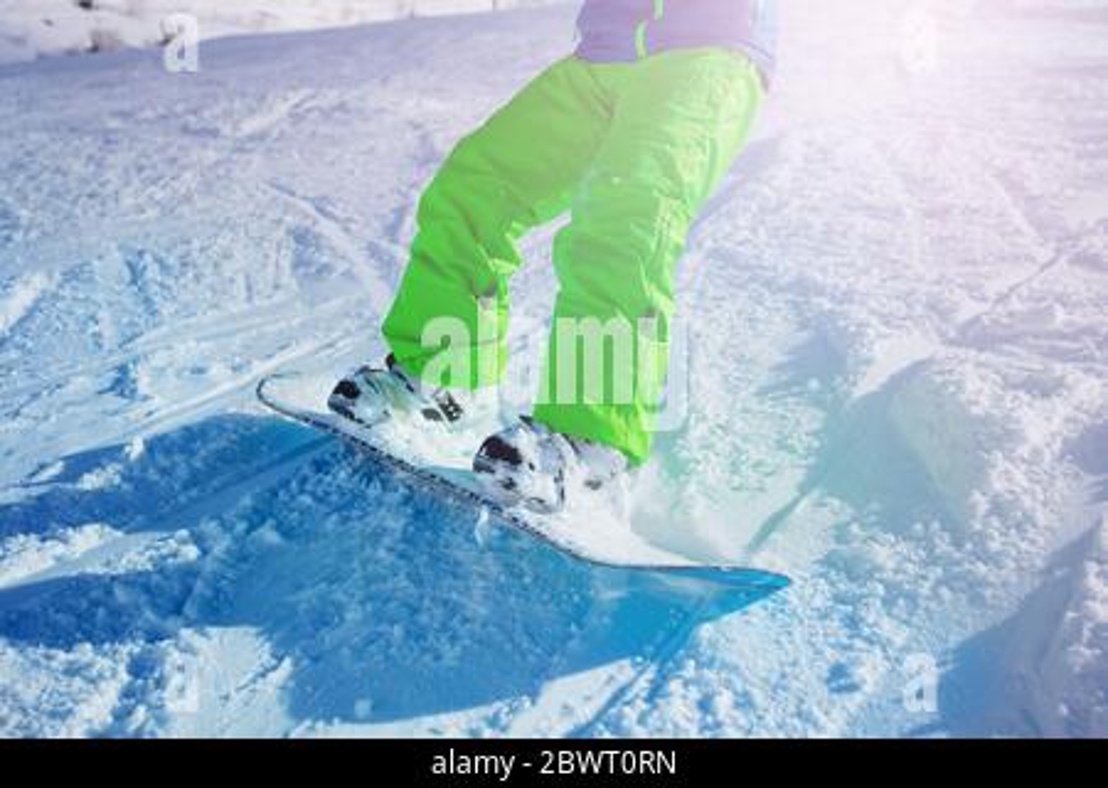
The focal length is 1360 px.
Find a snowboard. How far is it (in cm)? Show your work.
Location: (469, 496)
Edge pixels: (257, 392), (779, 589)
Apparent span = sqrt((779 - 257)^2 + (589 - 392)^2) = 558 px
True span ≈ 100.1 cm
Depth = focal length * true span / apparent span = 1360 * 100.1 / 558 = 244.0 cm
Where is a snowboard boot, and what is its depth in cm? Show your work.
Location: (542, 466)
Edge pixels: (473, 464), (626, 469)
Apparent span = sqrt((626 - 473)^2 + (469 - 464)^2) = 153 px
True span ≈ 27.2 cm
Depth = focal length * true span / apparent span = 1360 * 27.2 / 153 = 241.8 cm
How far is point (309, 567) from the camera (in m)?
2.432
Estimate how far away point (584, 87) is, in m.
2.866
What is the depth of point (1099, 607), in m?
2.235
